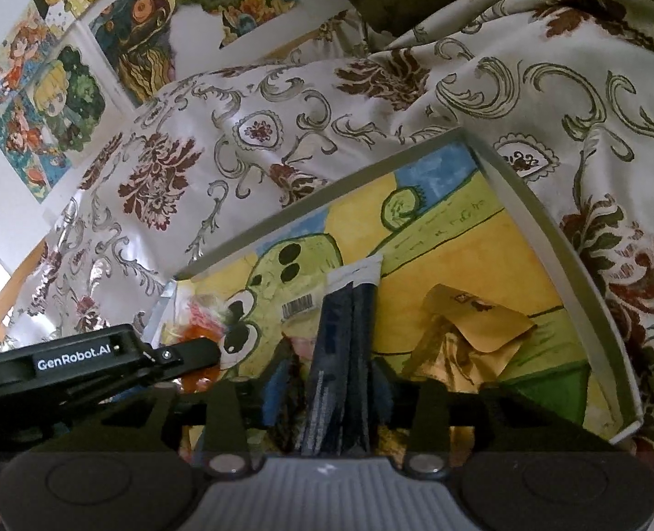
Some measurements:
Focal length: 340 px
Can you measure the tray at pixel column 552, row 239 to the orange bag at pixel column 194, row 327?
32.1 cm
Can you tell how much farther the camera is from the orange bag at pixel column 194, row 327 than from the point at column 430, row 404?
25.4 cm
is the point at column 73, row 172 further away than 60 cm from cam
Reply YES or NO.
YES
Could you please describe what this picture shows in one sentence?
A black gripper is positioned over a shallow, brightly painted box holding several small packets, which rests on a patterned cloth with colourful illustrations nearby.
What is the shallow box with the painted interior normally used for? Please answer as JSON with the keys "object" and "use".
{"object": "shallow box", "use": "holding or carrying small items"}
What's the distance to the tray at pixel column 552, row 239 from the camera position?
14.0 cm
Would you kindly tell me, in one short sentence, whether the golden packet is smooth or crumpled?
The golden packet is crumpled.
